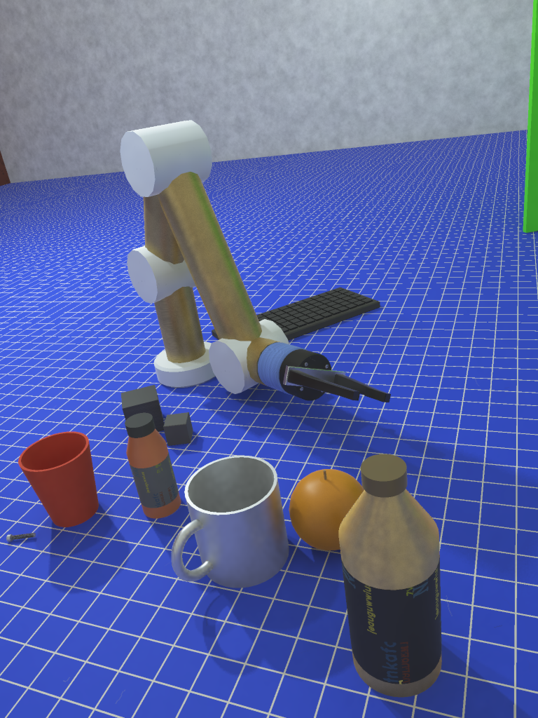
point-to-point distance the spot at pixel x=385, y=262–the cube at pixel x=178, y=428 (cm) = 79
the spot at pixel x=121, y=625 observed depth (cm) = 53
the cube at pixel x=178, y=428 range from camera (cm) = 78
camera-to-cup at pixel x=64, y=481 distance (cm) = 63
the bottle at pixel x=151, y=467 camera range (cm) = 63
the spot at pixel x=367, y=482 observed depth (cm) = 38
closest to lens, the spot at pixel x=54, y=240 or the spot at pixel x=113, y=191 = spot at pixel x=54, y=240
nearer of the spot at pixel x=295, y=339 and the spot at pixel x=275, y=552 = spot at pixel x=275, y=552
